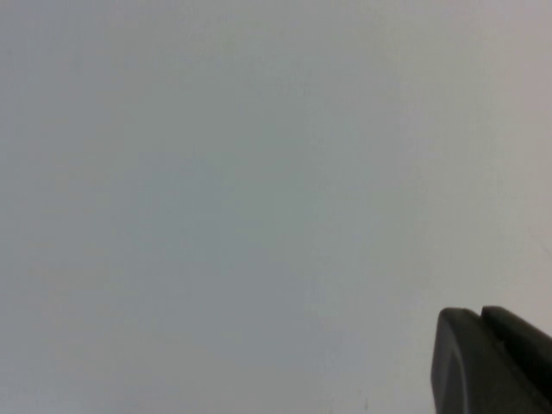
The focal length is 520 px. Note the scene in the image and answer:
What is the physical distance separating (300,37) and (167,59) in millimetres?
90

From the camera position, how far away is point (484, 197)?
348mm

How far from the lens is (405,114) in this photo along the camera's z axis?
346 mm

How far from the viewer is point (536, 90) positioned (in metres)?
0.339

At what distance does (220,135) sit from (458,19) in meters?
0.171

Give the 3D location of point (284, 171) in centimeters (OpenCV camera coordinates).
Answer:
(0.8, -3.2, 35.5)

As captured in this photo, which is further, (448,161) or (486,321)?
(448,161)

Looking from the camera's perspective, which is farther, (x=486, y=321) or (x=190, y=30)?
(x=190, y=30)

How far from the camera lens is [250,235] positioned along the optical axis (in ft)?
1.185

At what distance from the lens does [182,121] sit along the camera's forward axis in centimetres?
35.6

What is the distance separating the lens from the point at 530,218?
1.137 feet

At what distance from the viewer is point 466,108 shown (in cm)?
34.3

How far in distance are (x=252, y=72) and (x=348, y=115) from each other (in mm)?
70

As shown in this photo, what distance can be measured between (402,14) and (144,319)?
10.63 inches

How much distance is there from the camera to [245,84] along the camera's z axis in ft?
1.149

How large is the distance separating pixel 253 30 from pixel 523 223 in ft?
0.720

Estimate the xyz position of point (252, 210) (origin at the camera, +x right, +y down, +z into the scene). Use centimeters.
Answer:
(-1.4, -0.5, 35.9)

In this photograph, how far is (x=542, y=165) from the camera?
1.129ft

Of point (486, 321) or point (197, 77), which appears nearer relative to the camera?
point (486, 321)

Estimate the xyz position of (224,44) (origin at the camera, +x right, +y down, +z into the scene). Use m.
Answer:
(-0.032, -0.116, 0.349)

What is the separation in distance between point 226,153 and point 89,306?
147mm
